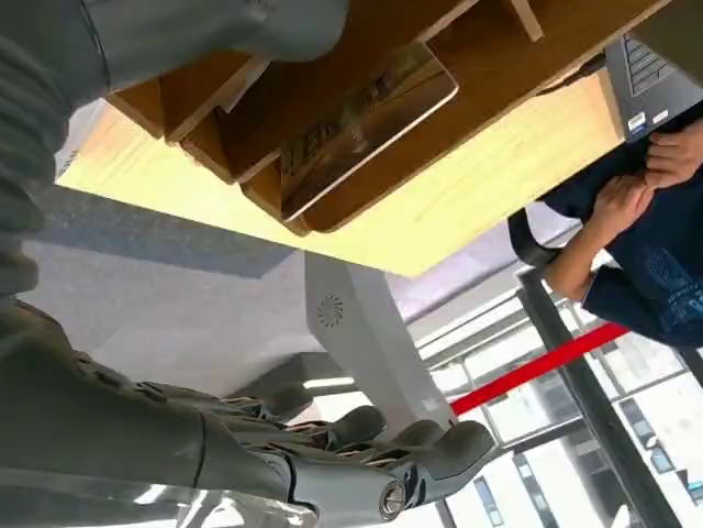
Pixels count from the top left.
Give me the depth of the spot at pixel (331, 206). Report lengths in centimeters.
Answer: 16.8 cm
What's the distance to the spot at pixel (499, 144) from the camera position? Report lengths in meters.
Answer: 0.414 m
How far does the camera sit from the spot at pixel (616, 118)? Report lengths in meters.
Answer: 0.418 m
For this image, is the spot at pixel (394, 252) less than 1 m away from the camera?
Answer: Yes
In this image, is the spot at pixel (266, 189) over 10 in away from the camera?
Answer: No
